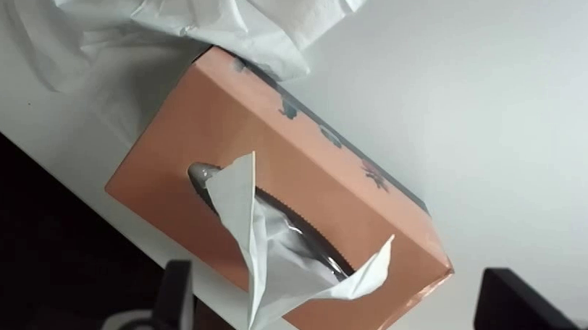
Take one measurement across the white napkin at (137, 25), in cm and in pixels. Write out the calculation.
Actual size: about 25.6 cm
Edge pixels: (17, 25), (332, 25)
Apparent size = 332 - 17 = 315 px
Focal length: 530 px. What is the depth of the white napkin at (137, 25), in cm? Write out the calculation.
Distance from the camera = focal length * actual size / apparent size = 530 * 25.6 / 315 = 43.1 cm
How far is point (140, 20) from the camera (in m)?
0.40
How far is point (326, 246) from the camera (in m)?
0.38
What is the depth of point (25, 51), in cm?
47.0
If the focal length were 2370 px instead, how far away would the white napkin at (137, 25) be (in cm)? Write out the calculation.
Distance from the camera = focal length * actual size / apparent size = 2370 * 25.6 / 315 = 192.6 cm
